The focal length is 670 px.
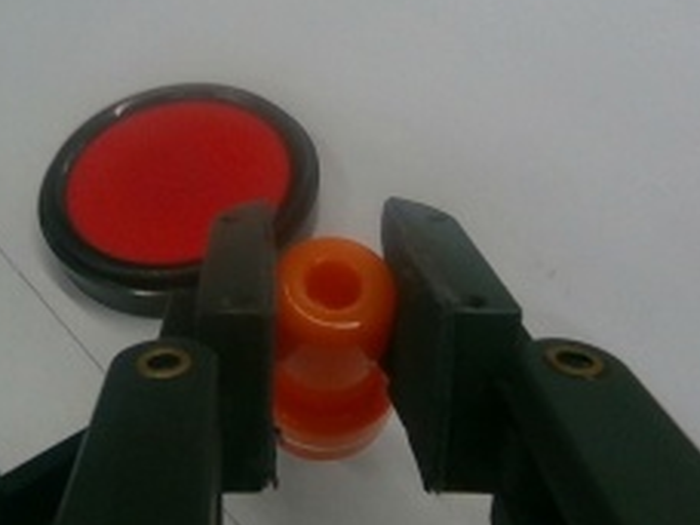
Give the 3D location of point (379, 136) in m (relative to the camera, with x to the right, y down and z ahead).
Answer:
(0.008, -0.035, 0.186)

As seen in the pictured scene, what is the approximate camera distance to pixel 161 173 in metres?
0.16

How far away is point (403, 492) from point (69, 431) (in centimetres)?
6.8

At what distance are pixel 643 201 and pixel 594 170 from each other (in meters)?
0.01

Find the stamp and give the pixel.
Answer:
(330,345)

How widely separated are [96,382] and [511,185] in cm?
11.1

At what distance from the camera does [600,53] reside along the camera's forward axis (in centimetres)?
20.8

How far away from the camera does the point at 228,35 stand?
215 millimetres

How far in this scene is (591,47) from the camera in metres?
0.21

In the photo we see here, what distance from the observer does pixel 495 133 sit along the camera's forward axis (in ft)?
0.61

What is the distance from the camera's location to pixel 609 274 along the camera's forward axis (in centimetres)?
15.9

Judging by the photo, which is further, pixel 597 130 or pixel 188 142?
pixel 597 130

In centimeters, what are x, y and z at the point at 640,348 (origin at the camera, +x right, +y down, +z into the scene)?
(5.9, 1.8, 14.8)

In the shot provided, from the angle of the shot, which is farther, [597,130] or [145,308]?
[597,130]

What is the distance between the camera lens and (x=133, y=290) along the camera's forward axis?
14.1 centimetres

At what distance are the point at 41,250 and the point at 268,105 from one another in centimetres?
6.9

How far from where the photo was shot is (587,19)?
0.22 m

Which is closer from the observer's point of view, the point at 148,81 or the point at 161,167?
the point at 161,167
